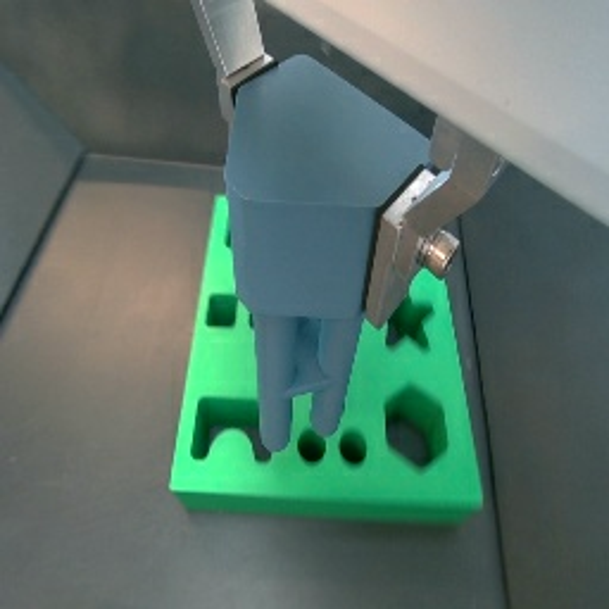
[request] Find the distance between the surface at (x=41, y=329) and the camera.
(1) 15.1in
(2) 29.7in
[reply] (1)
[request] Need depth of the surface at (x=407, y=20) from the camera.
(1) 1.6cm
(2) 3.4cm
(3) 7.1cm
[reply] (3)
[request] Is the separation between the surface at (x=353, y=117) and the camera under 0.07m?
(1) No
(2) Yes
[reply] (1)
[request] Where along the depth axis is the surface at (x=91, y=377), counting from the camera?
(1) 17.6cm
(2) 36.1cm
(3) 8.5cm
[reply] (2)
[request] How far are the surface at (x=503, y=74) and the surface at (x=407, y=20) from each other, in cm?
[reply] 2.0cm
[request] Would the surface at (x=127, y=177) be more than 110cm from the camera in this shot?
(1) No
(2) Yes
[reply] (1)
